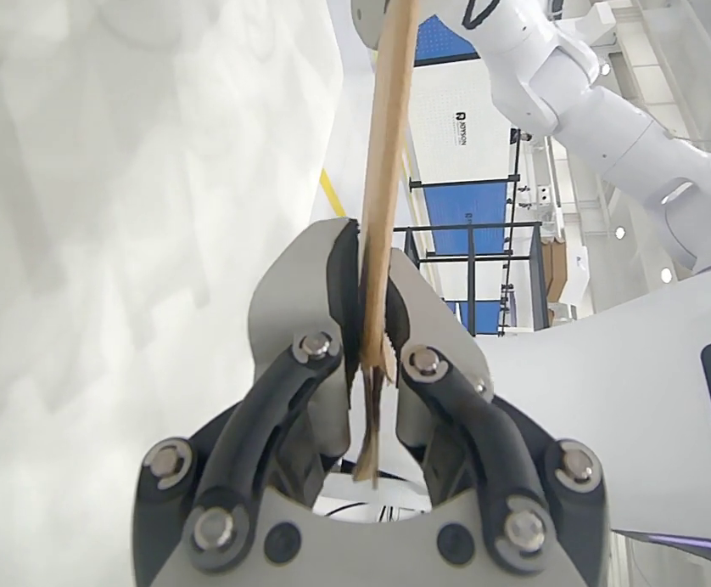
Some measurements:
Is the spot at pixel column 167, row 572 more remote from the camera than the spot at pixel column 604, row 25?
nope
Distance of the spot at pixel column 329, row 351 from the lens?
approx. 9 centimetres
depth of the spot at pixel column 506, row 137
approx. 341 centimetres
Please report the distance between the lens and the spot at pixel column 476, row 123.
approx. 340 centimetres
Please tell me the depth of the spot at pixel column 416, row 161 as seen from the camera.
approx. 380 centimetres
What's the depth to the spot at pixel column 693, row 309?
approx. 37 centimetres
